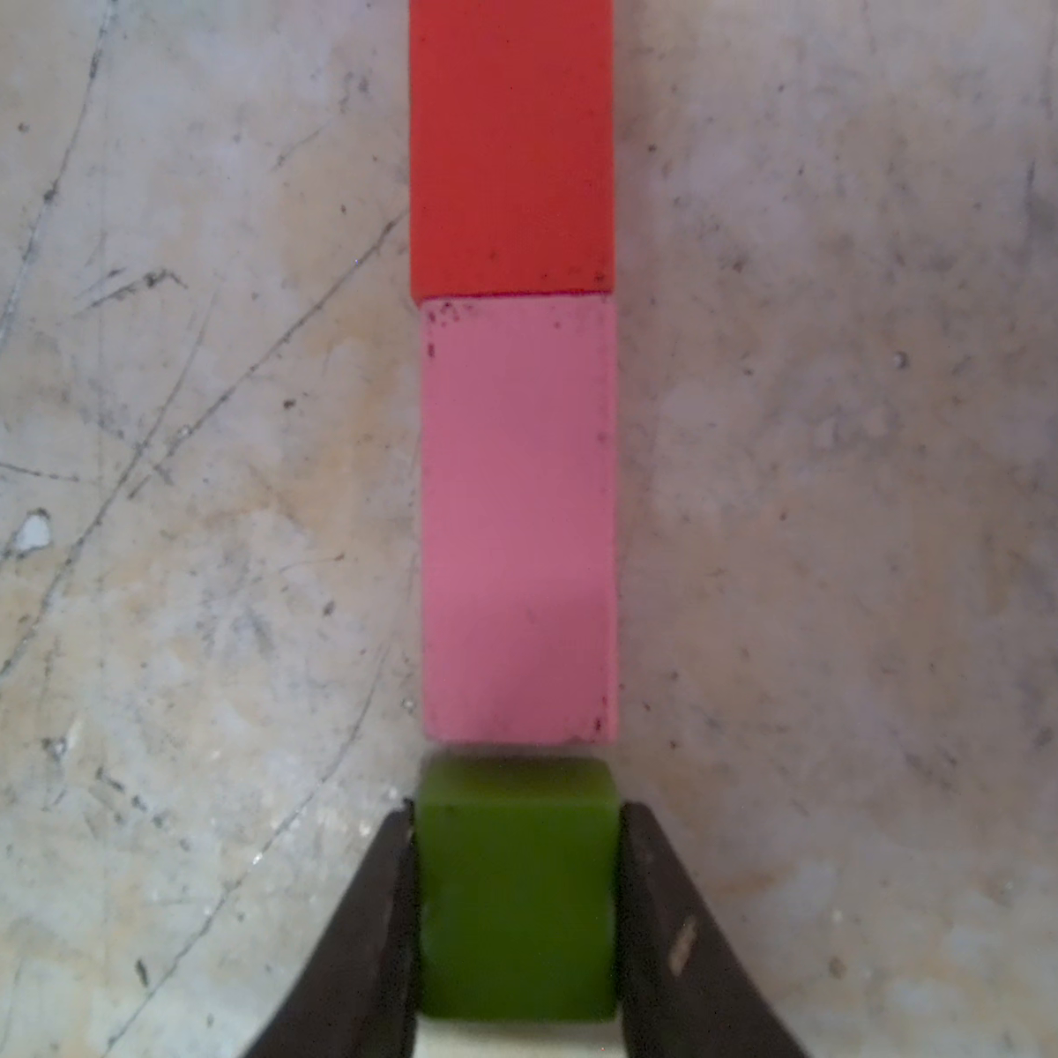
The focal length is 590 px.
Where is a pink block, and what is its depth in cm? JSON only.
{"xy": [522, 517], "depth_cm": 8.6}
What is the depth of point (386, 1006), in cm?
7.1
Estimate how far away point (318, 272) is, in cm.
10.2
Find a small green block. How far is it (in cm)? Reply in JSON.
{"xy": [517, 904], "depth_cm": 8.7}
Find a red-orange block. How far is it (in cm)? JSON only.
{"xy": [512, 147], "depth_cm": 8.5}
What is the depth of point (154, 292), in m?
0.104
